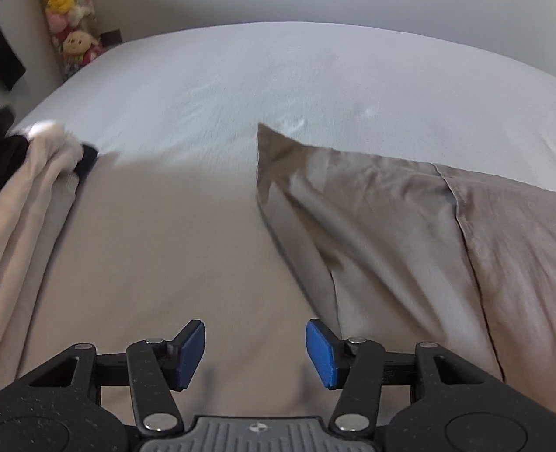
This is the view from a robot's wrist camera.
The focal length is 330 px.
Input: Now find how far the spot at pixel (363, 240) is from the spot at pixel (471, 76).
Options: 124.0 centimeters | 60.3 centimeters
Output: 60.3 centimeters
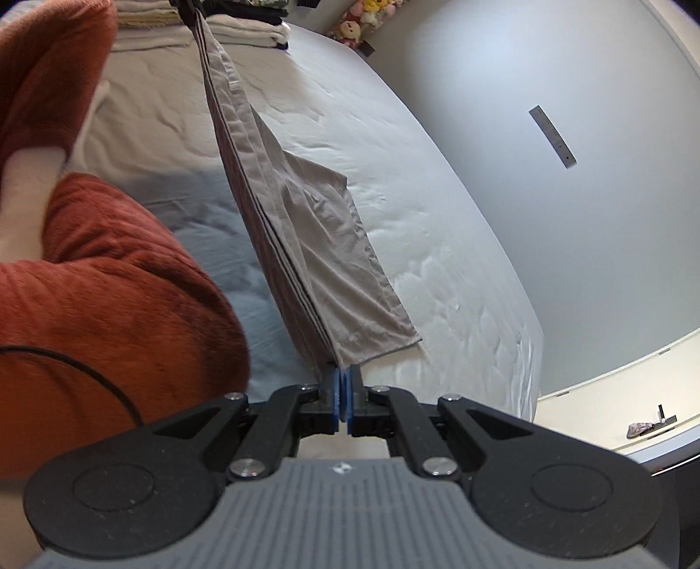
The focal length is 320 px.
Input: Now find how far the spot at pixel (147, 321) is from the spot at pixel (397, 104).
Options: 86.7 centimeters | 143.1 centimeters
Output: 143.1 centimeters
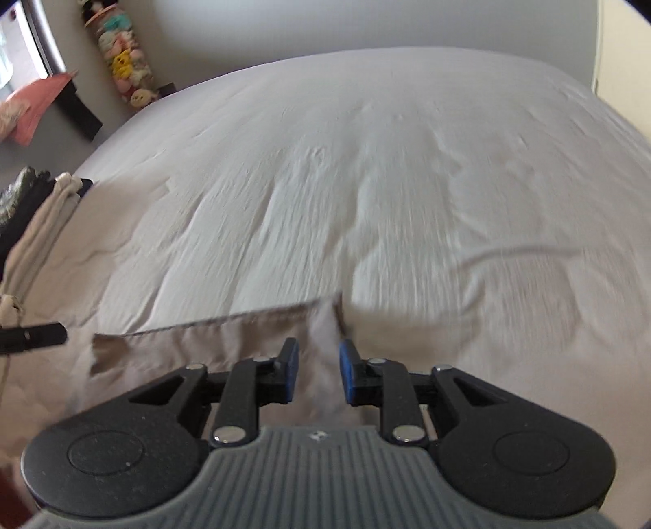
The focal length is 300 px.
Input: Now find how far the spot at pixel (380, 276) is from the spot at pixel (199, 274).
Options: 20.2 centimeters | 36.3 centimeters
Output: 20.2 centimeters
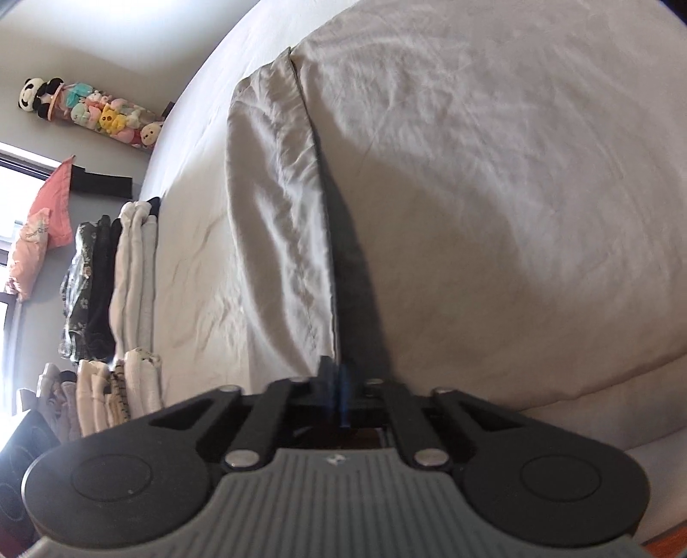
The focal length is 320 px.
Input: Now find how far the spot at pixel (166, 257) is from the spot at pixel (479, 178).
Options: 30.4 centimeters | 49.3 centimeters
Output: 49.3 centimeters
